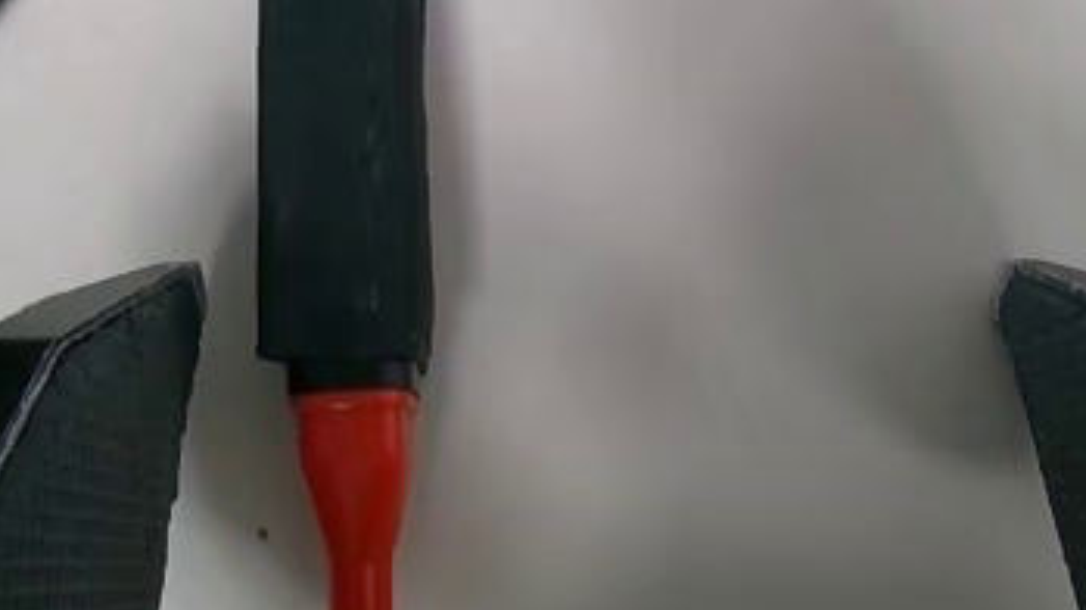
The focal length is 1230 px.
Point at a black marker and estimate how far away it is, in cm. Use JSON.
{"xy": [337, 119], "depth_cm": 11.0}
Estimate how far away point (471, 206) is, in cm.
11.6
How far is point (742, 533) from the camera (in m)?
0.105
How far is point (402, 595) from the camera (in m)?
0.106
